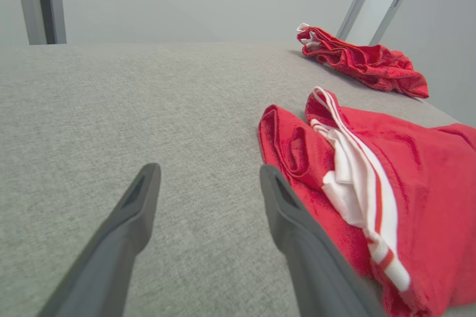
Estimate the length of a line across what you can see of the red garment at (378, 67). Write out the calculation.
Actual span ≈ 18.6 cm
Opposite edges: (303, 46), (425, 80)
Span in pixels = √((425 − 303)² + (80 − 46)²) = 127 px
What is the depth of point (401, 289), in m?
0.123
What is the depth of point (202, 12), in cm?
68.4
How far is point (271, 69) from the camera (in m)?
0.319
